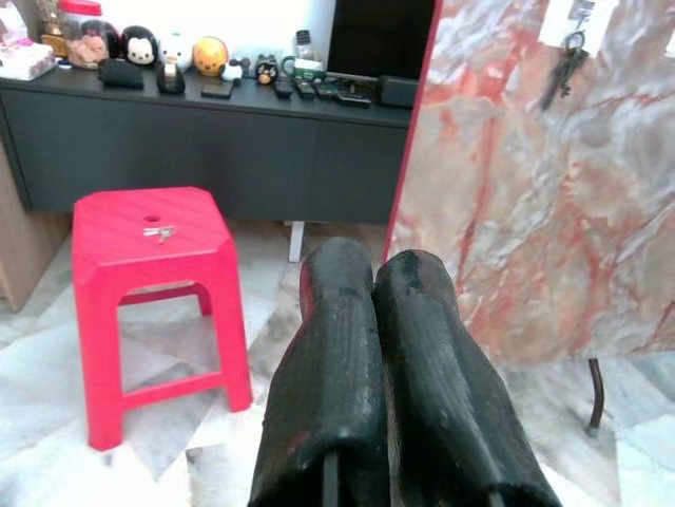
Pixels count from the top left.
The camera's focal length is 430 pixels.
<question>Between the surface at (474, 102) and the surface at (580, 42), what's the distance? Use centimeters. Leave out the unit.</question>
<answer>17.3</answer>
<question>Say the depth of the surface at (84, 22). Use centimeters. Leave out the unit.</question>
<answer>113.6</answer>
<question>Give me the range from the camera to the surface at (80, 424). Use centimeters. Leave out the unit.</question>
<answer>89.6</answer>
